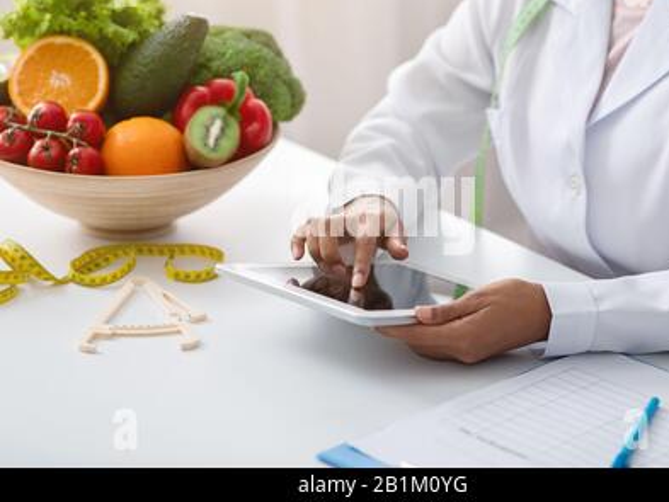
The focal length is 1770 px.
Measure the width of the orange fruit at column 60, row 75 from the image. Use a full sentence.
The orange fruit at column 60, row 75 is roughly 9 cm across.
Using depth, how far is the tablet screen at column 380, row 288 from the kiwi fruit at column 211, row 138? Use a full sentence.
The vector from the tablet screen at column 380, row 288 to the kiwi fruit at column 211, row 138 has a length of 24 cm.
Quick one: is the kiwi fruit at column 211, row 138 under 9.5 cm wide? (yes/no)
yes
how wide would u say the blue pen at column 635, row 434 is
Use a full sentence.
The estimated width of the blue pen at column 635, row 434 is 1 cm.
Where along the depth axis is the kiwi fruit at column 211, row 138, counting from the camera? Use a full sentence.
The kiwi fruit at column 211, row 138 lies at roughly 161 cm from the camera.
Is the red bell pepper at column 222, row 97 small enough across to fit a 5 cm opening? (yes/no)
no
